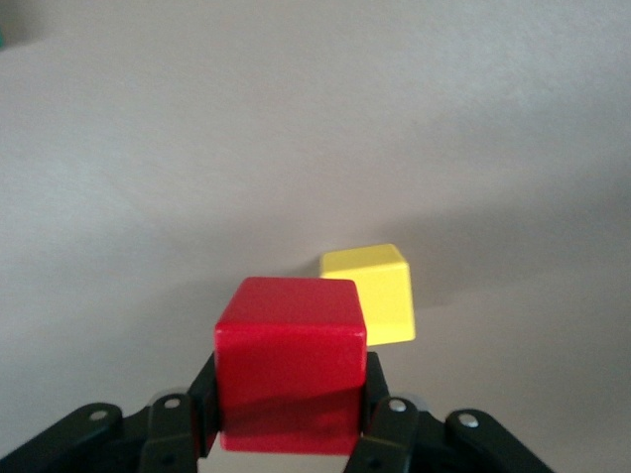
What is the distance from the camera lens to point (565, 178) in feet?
0.841

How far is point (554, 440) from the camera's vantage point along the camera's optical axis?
298 mm

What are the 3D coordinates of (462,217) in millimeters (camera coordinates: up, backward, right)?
(13, -264, 102)

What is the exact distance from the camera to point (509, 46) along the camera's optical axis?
24.1cm

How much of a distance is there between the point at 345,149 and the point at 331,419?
176 millimetres

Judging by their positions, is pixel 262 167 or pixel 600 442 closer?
pixel 262 167

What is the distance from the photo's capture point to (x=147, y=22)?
0.803 feet

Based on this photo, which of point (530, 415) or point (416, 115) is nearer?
point (416, 115)

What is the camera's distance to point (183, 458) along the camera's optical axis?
0.086 metres

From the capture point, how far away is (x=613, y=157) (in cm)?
25.2

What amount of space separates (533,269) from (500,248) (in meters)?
0.029

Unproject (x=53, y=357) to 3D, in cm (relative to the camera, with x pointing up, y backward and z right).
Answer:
(-9.5, -29.9, -20.6)

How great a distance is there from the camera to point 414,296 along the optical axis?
277mm

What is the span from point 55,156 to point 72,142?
1.7 cm

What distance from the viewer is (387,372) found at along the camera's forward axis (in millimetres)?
289

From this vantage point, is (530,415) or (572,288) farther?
(530,415)

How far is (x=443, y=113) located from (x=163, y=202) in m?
0.199

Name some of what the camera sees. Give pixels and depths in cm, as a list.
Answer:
- red block (290,358): 12.5 cm
- yellow cube (370,291): 22.5 cm
